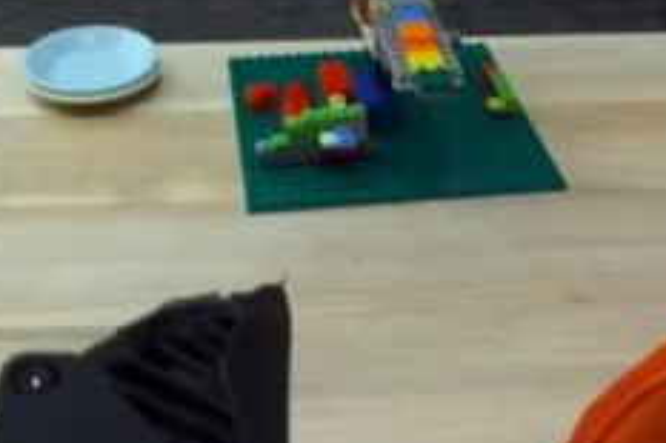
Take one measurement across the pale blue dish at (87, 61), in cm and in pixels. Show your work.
True size ≈ 8.0 cm
Opposite edges: (24, 61), (158, 61)
Apparent size = 158 - 24 = 134 px
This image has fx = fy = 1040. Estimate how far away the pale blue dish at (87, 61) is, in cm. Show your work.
Distance = focal length * true size / apparent size = 1040 * 8.0 / 134 = 62.1 cm
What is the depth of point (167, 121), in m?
0.582
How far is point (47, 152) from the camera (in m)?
0.556
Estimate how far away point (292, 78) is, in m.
0.612
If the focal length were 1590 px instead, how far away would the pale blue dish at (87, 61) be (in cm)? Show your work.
Distance = focal length * true size / apparent size = 1590 * 8.0 / 134 = 94.9 cm
